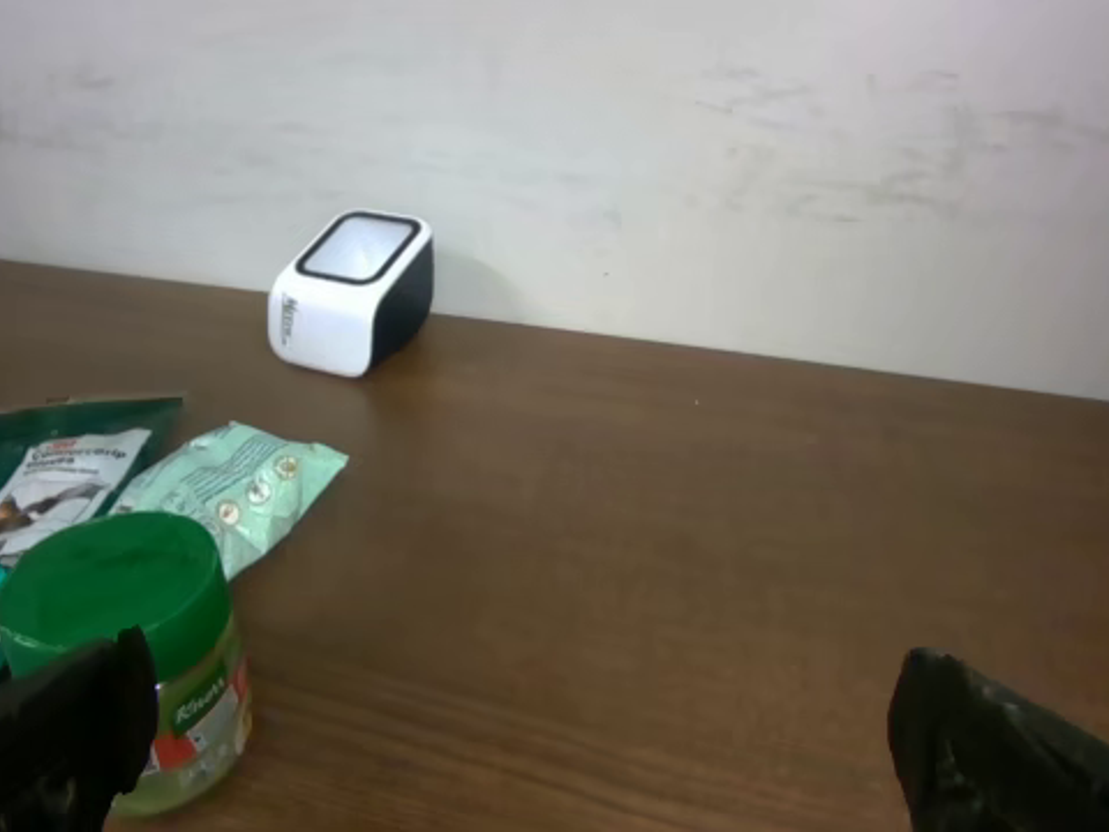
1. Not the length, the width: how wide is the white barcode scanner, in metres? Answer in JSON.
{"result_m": 0.125}
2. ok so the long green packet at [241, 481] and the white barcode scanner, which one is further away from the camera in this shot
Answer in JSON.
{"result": "white barcode scanner"}
